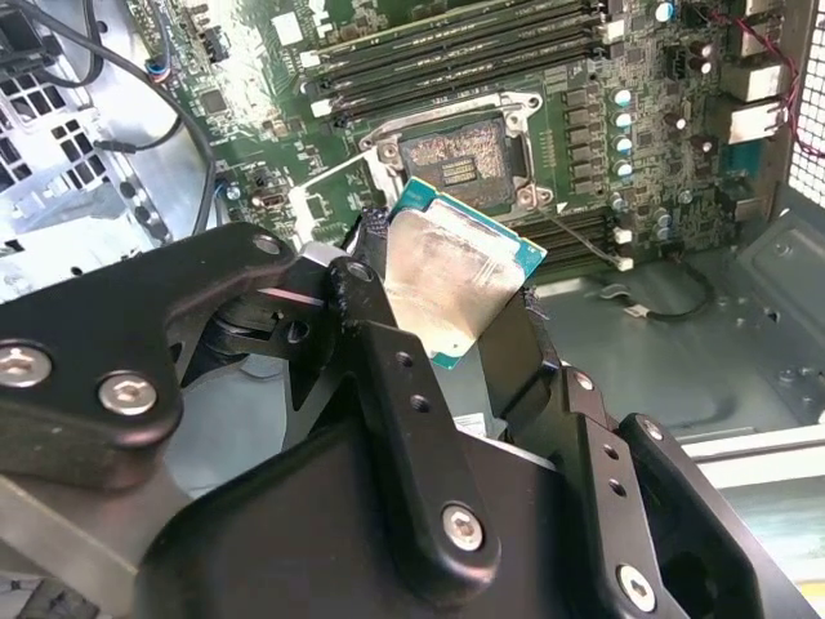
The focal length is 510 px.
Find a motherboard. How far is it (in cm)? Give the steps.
Position in the image: (616, 119)
Opposite edges: (210, 136), (768, 136)
Span in pixels = 768 - 210 = 558 px
Real span: about 29.6 cm
Depth = focal length * real span / span in pixels = 510 * 29.6 / 558 = 27.1 cm
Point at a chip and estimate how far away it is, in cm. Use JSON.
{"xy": [213, 102], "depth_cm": 27.8}
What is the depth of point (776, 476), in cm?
20.3
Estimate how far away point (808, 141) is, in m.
0.238
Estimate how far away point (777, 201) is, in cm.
27.0
